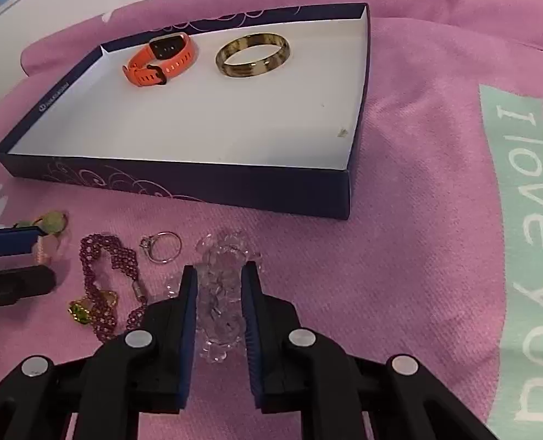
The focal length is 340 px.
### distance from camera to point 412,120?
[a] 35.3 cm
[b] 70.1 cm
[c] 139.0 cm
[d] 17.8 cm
[d]

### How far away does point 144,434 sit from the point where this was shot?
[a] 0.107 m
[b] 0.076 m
[a]

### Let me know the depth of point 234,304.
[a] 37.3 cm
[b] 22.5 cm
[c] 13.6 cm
[c]

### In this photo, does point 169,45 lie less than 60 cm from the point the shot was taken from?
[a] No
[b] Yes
[b]

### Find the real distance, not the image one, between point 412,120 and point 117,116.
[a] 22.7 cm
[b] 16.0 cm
[a]

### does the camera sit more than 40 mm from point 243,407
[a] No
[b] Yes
[b]

